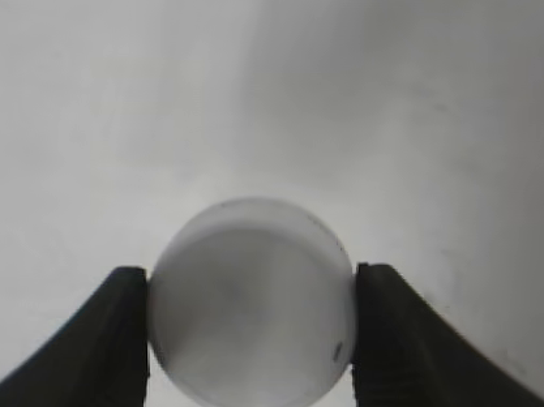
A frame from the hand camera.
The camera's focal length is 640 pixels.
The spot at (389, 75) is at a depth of 18 centimeters.
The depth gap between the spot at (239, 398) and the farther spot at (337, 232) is 8 centimeters.
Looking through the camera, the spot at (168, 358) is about 12 centimeters away.
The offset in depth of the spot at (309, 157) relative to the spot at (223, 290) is 8 centimeters.
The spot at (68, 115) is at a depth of 19 centimeters.
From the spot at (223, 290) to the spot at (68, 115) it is 11 centimeters.
